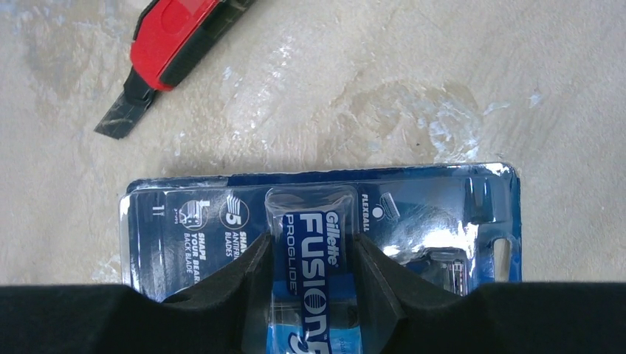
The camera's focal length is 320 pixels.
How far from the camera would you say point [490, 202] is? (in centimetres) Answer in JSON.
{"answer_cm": 15.3}
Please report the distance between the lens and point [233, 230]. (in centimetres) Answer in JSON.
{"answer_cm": 16.1}
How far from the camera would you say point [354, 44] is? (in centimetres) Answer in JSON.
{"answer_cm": 15.8}
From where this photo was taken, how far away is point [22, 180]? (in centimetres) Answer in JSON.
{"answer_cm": 20.0}
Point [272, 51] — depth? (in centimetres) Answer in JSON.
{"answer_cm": 16.5}
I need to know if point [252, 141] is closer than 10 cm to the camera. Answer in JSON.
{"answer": false}
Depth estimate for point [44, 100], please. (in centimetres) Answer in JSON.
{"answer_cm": 19.1}
